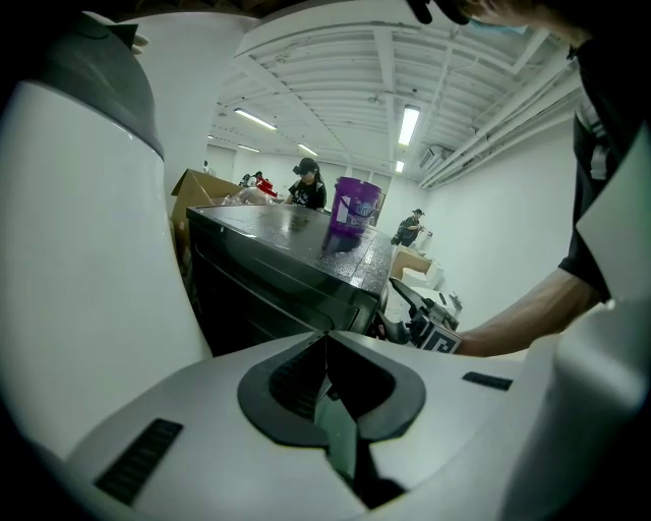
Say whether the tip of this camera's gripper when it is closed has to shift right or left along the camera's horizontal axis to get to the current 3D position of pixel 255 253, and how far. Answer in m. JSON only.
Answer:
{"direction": "left", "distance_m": 0.129}

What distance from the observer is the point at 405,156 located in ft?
11.027

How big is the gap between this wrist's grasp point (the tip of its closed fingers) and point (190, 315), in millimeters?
187

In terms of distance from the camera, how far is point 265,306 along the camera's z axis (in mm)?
288

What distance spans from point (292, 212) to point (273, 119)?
435.5 cm

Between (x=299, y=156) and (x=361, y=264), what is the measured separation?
581.3 cm

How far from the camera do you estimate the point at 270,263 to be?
0.251 metres

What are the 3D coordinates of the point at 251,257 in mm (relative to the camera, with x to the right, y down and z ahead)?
(-133, -2, 267)

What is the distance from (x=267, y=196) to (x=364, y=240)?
60.0cm

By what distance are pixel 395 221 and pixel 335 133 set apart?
3388mm

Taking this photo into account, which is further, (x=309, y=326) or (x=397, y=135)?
(x=397, y=135)

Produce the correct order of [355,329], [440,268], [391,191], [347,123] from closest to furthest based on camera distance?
[355,329], [440,268], [347,123], [391,191]

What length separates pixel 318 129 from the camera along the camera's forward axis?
3320 millimetres

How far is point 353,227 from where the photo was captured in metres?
0.502

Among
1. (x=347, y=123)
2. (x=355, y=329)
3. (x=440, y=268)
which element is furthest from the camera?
(x=347, y=123)

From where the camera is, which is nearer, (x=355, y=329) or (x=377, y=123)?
(x=355, y=329)

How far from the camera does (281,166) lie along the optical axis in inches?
195.10

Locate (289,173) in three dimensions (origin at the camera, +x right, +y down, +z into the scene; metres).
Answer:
(-1.218, -3.018, 4.935)

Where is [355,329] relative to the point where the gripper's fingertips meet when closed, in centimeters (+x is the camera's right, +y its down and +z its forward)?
(3.9, 5.2, 10.6)

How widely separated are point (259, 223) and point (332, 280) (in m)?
0.250

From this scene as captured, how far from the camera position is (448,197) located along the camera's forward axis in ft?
9.811

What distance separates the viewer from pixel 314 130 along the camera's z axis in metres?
3.454

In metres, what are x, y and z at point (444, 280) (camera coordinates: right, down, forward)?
(1.967, 0.348, 2.141)

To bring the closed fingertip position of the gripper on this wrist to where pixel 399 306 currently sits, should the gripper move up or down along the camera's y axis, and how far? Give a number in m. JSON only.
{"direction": "down", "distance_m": 0.681}

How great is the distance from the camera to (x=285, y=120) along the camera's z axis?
3.045 meters

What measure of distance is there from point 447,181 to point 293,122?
4245mm

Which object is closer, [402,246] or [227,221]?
[227,221]
